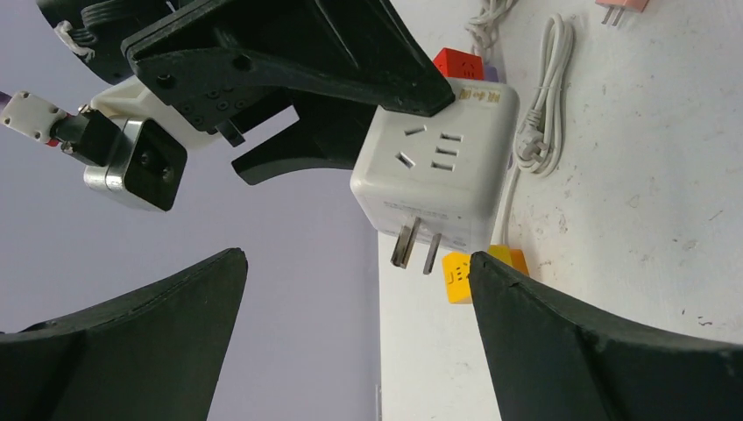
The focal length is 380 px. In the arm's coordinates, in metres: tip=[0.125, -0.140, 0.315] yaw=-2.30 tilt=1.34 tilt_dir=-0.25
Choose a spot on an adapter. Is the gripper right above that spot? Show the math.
Adapter: at (438, 167)
Where the gripper would land: (729, 268)
Gap right in the picture ≈ 0.027 m, after correcting for the viewing angle (in raw pixels, the point is left of the landing spot)
Gap up in the picture ≈ 0.032 m
Picture right, in the arm's axes = (cos(yaw), sin(yaw)) = (cos(-2.30), sin(-2.30)) = (-0.666, -0.746)
Picture up, in the arm's axes = (-sin(yaw), cos(yaw)) = (0.746, -0.666)
Move = gap right × picture right + gap up × picture up = 0.027 × (-0.666, -0.746) + 0.032 × (0.746, -0.666) = (0.006, -0.041) m
Target = tip + move = (0.125, -0.140) + (0.006, -0.041) = (0.131, -0.181) m
Length of the move = √(0.006² + (-0.041)²) = 0.041 m
Lined up (within 0.02 m)? 0.041 ≥ 0.02, so no
